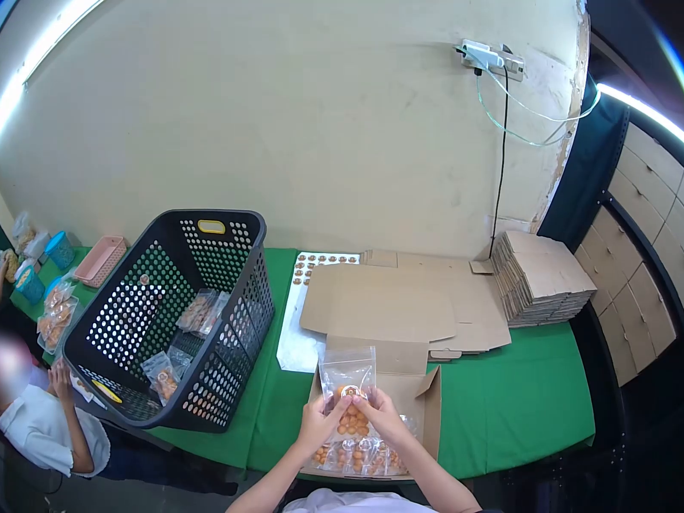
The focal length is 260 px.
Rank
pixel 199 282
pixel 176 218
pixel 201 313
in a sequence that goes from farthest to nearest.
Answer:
1. pixel 199 282
2. pixel 201 313
3. pixel 176 218

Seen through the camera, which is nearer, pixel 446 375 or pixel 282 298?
pixel 446 375

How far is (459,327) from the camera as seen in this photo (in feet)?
2.485

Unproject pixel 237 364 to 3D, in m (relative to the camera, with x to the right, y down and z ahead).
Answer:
(-0.238, 0.249, 0.534)

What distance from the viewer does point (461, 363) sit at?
704mm

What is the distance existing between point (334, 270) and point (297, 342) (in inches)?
12.16

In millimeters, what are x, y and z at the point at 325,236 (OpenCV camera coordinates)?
(-63, -79, 1026)

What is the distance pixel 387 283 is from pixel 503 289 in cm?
47.0

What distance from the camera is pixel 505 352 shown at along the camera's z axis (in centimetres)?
71.2

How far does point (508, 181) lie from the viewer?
73.7 centimetres

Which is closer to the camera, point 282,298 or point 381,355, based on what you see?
point 381,355

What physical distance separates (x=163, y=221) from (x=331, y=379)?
0.688 metres

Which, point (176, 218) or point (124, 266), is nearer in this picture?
point (124, 266)

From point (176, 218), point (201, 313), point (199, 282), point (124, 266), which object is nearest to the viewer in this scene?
point (124, 266)

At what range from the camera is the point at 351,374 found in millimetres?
414

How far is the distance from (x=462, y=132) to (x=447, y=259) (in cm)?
52.2

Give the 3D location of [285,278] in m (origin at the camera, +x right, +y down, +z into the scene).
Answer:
(-0.197, 0.079, 0.908)

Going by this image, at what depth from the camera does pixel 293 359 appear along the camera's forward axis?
726 mm

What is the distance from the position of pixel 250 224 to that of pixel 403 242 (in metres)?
0.585

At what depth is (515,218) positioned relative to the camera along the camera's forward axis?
844 millimetres

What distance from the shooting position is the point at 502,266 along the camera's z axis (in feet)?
2.931

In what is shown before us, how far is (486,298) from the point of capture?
84.5 cm

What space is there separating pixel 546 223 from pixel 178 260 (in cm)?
143.5
